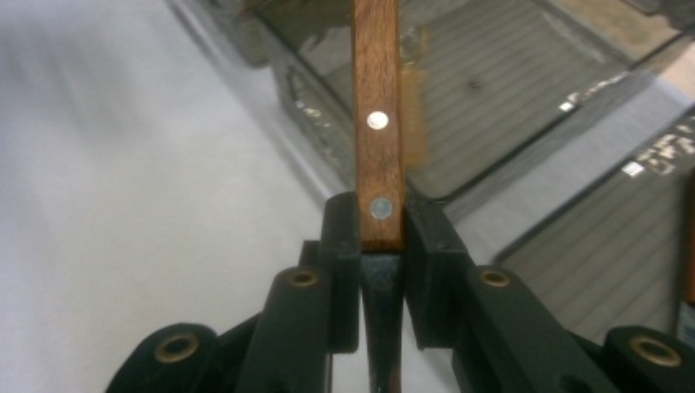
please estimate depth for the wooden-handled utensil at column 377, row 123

~3.4 in.

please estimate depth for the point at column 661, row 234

~8.6 in.

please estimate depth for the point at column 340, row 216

~3.4 in.

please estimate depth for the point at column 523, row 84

~10.7 in.

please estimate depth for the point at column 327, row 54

~10.3 in.

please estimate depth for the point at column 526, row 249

~8.4 in.

